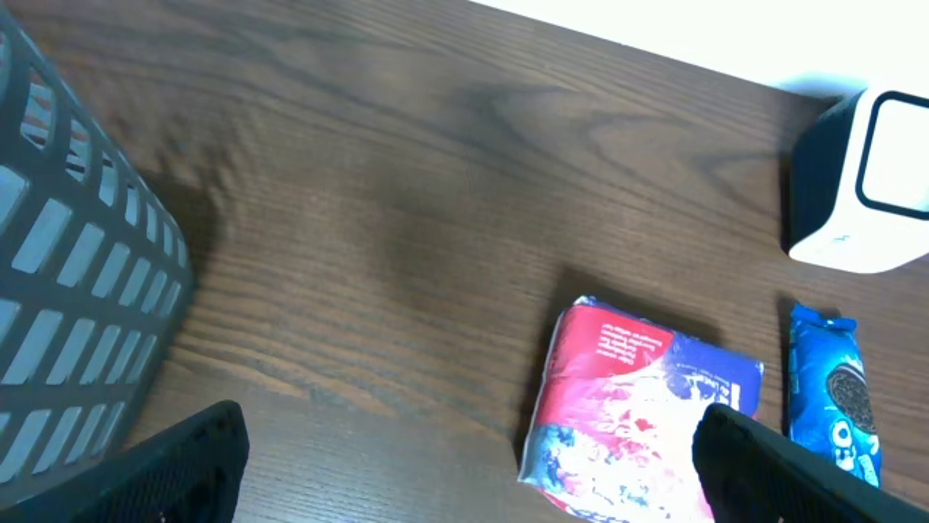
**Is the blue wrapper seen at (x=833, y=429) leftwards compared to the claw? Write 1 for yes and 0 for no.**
0

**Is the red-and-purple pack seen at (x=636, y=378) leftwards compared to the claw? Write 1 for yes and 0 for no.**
0

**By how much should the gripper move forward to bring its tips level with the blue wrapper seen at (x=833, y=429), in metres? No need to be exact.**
0.17 m or so.

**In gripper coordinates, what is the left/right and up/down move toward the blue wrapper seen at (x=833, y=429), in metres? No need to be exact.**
Shift 0.25 m right and 0.17 m down.

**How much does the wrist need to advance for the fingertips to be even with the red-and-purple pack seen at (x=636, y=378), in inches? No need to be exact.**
6 in ahead.

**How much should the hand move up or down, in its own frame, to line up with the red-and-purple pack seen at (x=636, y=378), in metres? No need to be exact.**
It's 0.11 m down in the gripper's frame.

